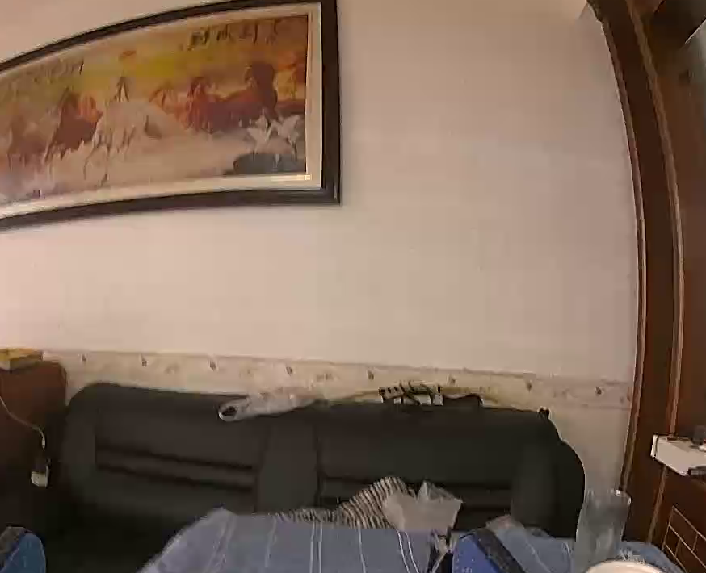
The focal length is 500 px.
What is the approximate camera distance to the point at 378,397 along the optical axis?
1699 mm

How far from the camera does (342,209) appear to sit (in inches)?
72.13

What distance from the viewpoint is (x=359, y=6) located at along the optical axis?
1932 millimetres

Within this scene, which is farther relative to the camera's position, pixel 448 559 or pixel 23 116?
pixel 23 116

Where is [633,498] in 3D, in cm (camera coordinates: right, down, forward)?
(95.8, 61.3, 133.7)

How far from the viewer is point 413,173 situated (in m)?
1.830

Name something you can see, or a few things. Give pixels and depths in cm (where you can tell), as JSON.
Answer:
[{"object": "black sofa", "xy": [317, 458], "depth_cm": 147.2}, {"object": "clear glass", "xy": [601, 523]}]

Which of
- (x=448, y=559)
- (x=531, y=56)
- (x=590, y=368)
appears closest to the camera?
(x=448, y=559)

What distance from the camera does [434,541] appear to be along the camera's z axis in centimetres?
68.3

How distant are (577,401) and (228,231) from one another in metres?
1.453

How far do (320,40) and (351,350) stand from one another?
1273mm

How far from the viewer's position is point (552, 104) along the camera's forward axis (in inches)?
72.11

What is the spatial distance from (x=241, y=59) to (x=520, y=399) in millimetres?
1719

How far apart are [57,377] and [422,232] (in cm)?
153.8

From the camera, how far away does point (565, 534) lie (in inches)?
53.77

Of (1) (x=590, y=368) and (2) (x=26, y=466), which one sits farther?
(1) (x=590, y=368)

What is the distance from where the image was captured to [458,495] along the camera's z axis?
4.708 feet

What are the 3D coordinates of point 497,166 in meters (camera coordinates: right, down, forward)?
(0.561, -0.468, 1.815)
